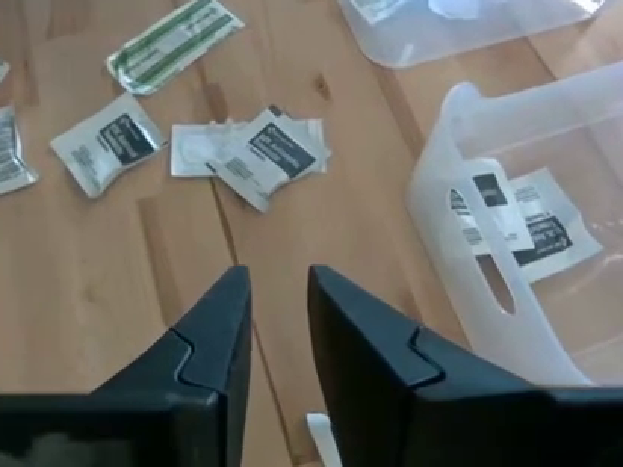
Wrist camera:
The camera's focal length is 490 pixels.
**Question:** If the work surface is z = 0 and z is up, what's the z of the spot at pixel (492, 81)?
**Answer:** 0 mm

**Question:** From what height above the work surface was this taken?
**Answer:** 262 mm

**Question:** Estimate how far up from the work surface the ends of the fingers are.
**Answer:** 154 mm

